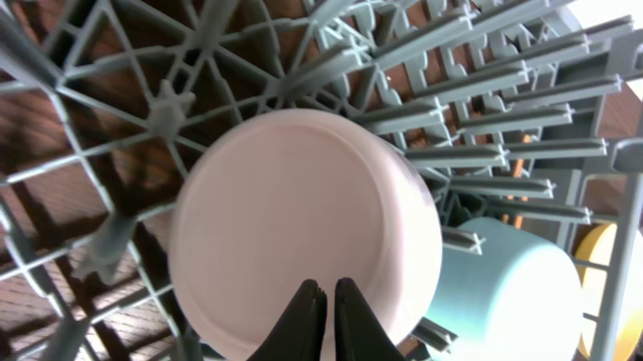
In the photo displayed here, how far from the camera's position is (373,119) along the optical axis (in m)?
0.200

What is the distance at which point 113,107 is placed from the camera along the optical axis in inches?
6.33

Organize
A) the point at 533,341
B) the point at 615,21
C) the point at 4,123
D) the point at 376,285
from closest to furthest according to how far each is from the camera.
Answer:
1. the point at 376,285
2. the point at 4,123
3. the point at 533,341
4. the point at 615,21

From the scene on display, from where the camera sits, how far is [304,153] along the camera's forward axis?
12.0 cm

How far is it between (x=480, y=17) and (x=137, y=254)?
274 millimetres

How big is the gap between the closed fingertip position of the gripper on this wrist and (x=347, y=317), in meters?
0.027

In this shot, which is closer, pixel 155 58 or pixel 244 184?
pixel 244 184

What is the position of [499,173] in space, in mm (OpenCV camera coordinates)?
(164, -7, 303)

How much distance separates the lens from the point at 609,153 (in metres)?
0.273

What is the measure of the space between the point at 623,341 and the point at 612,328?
11.35 inches

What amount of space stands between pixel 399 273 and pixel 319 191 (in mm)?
39

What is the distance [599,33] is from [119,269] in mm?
391

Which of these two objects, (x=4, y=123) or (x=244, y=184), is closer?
(x=244, y=184)

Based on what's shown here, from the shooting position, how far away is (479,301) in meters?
0.188

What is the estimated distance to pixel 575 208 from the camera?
0.254m

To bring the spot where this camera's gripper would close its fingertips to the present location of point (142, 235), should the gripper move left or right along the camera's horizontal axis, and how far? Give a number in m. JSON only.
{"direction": "left", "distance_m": 0.098}

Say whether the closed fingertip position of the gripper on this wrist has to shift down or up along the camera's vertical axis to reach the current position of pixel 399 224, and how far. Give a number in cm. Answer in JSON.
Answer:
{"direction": "up", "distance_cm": 1.9}

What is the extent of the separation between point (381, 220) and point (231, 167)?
0.193 ft

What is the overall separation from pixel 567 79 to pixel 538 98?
72mm

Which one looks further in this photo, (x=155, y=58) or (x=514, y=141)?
(x=514, y=141)

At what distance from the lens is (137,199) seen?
17.6 cm

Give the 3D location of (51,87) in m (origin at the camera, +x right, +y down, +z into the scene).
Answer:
(-0.124, -0.043, 0.147)

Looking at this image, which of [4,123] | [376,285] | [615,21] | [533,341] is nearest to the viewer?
[376,285]

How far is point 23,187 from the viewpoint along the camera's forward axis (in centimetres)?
15.4

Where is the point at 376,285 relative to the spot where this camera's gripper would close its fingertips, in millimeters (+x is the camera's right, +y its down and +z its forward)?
(19, 2, 16)

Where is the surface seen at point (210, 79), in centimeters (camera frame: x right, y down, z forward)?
(-6.5, -5.8, 18.6)

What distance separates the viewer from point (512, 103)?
30.9 cm
